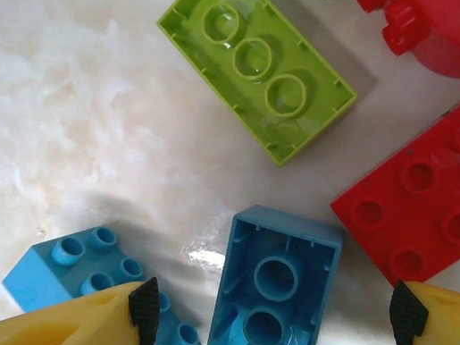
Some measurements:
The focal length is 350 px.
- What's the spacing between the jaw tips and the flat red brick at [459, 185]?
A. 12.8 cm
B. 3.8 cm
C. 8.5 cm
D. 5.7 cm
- D.
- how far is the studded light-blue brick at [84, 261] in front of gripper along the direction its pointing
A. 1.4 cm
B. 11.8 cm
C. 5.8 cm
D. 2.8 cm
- D.
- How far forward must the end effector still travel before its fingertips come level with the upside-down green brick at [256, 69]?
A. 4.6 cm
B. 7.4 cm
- A.
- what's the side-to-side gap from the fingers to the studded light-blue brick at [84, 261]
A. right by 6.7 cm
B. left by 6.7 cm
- B.
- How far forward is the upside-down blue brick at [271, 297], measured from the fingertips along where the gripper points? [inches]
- 0.3 in
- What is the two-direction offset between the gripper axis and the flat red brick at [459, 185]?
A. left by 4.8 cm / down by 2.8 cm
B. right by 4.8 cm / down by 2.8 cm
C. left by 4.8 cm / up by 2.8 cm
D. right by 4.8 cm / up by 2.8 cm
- D.
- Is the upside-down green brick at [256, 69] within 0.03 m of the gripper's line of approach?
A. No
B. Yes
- A.
